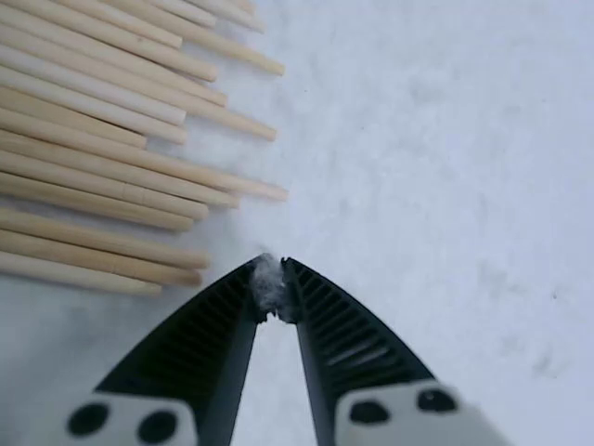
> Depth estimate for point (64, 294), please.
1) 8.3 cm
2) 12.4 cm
2)
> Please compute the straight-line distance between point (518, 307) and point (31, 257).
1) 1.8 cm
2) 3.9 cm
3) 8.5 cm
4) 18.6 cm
4)
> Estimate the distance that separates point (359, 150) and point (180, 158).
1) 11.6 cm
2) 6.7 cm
2)
